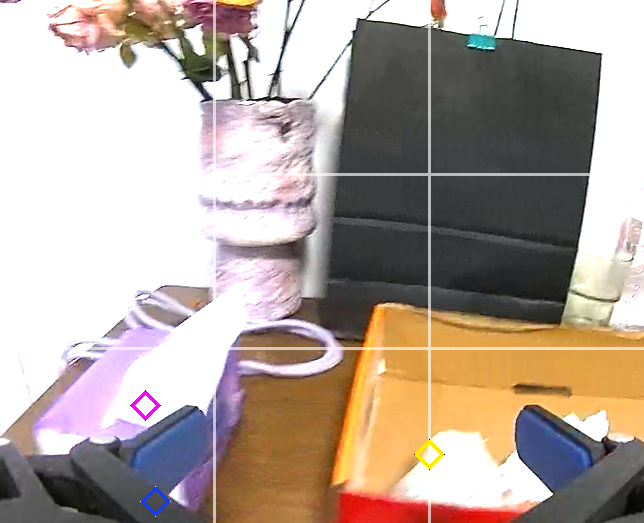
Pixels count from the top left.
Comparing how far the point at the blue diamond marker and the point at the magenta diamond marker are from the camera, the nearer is the point at the blue diamond marker.
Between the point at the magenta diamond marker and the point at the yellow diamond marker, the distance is 168 mm.
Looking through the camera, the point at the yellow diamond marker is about 264 mm away.
